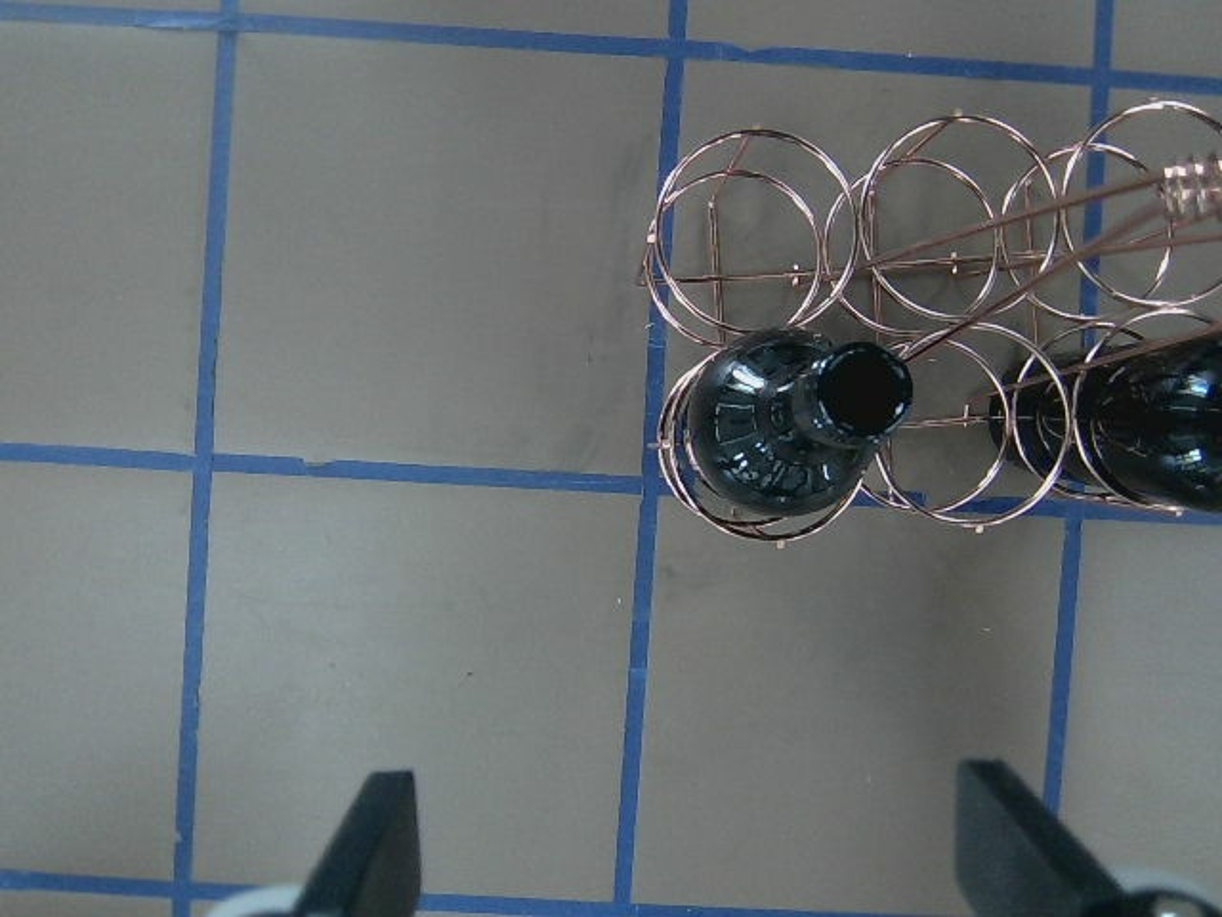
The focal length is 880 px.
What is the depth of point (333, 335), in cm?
47.8
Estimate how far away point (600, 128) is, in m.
0.48
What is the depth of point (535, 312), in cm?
47.9
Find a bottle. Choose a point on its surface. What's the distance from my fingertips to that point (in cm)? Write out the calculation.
Where the fingertips would meet: pixel (682, 784), depth ≈ 16.0 cm
Bottle: pixel (821, 390), depth ≈ 23.1 cm
Ahead = object depth − fingertip depth = 23.1 − 16.0 = 7.1 cm
Right of the fingertips ≈ 4.1 cm
Down from the fingertips ≈ -7.6 cm
Distance = √(ahead² + right² + down²) = √(7.1² + 4.1² + (-7.6)²) = 11.2 cm
